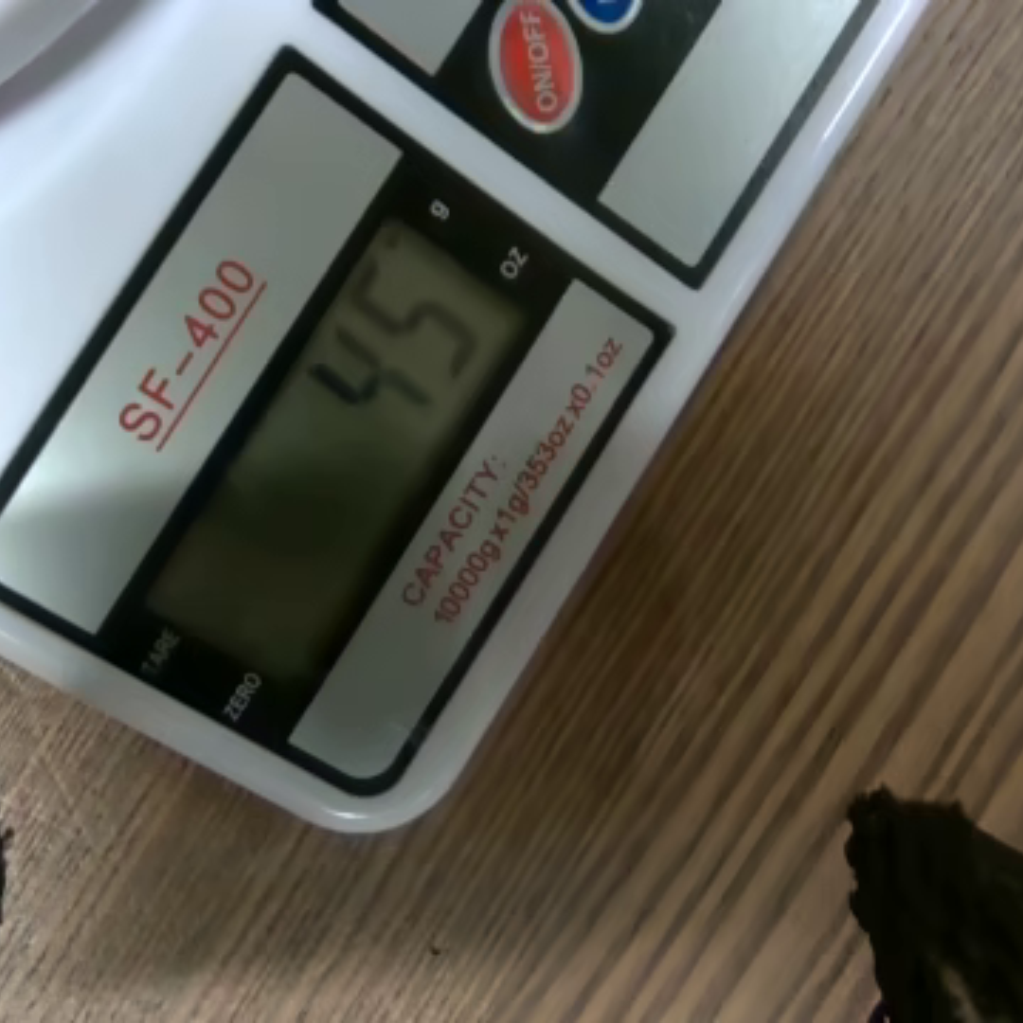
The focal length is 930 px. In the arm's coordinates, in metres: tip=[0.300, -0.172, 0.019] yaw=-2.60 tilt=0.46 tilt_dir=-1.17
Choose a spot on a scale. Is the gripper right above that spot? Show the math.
Scale: pixel (200, 370)
Going straight down, the gripper lands at: (436, 794)
Error right in the image ≈ -0.027 m
Error up in the image ≈ 0.049 m
Image right, in the arm's axes = (cos(yaw), sin(yaw)) = (cos(-2.60), sin(-2.60)) = (-0.857, -0.516)
Image up, in the arm's axes = (-sin(yaw), cos(yaw)) = (0.516, -0.857)
Move = error right * image right + error up * image up = -0.027 * (-0.857, -0.516) + 0.049 * (0.516, -0.857) = (0.048, -0.028) m
Goal = tip + move = (0.300, -0.172) + (0.048, -0.028) = (0.348, -0.200) m
Distance to move = sqrt(0.048^2 + (-0.028)^2) = 0.056 m
Lined up (within 0.02 m)? 0.056 >= 0.02, so no
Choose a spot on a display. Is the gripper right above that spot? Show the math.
Display: pixel (314, 507)
Going straight down, the gripper lands at: (436, 794)
Error right in the image ≈ -0.014 m
Error up in the image ≈ 0.034 m
Image right, in the arm's axes = (cos(yaw), sin(yaw)) = (cos(-2.60), sin(-2.60)) = (-0.857, -0.516)
Image up, in the arm's axes = (-sin(yaw), cos(yaw)) = (0.516, -0.857)
Move = error right * image right + error up * image up = -0.014 * (-0.857, -0.516) + 0.034 * (0.516, -0.857) = (0.030, -0.022) m
Goal = tip + move = (0.300, -0.172) + (0.030, -0.022) = (0.330, -0.194) m
Distance to move = sqrt(0.030^2 + (-0.022)^2) = 0.037 m
Lined up (within 0.02 m)? 0.037 >= 0.02, so no
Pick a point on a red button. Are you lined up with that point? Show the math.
Red button: pixel (535, 58)
Going straight down, the gripper lands at: (436, 794)
Error right in the image ≈ 0.010 m
Error up in the image ≈ 0.087 m
Image right, in the arm's axes = (cos(yaw), sin(yaw)) = (cos(-2.60), sin(-2.60)) = (-0.857, -0.516)
Image up, in the arm's axes = (-sin(yaw), cos(yaw)) = (0.516, -0.857)
Move = error right * image right + error up * image up = 0.010 * (-0.857, -0.516) + 0.087 * (0.516, -0.857) = (0.036, -0.080) m
Goal = tip + move = (0.300, -0.172) + (0.036, -0.080) = (0.336, -0.252) m
Distance to move = sqrt(0.036^2 + (-0.080)^2) = 0.088 m
Lined up (within 0.02 m)? 0.088 >= 0.02, so no
